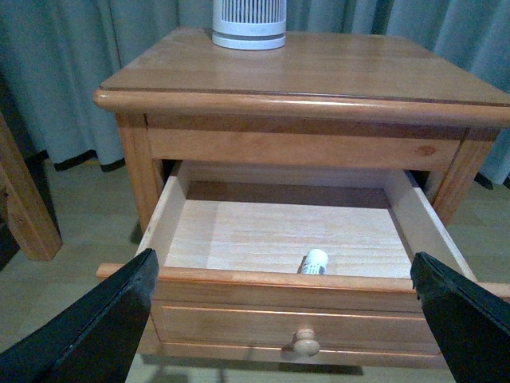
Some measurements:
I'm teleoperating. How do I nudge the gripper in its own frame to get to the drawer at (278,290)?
Right 12 mm, then down 137 mm, then forward 118 mm.
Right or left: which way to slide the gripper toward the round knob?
Right.
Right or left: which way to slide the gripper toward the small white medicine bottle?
Right.
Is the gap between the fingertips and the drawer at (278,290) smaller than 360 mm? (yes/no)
Yes.
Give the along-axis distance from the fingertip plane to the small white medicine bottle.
224 mm.
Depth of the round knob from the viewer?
300 mm.
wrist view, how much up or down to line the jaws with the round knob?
Down 203 mm.
